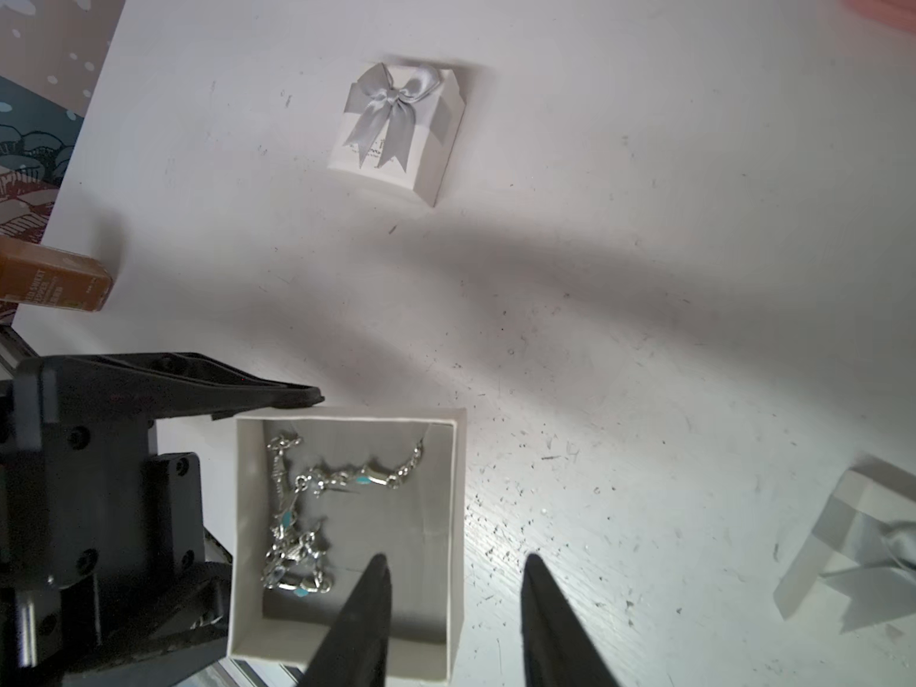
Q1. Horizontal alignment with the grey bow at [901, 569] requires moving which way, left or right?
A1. right

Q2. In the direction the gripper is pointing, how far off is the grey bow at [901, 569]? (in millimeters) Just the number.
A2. 53

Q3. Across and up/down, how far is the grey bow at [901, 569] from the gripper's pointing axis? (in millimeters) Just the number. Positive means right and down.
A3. (193, 70)

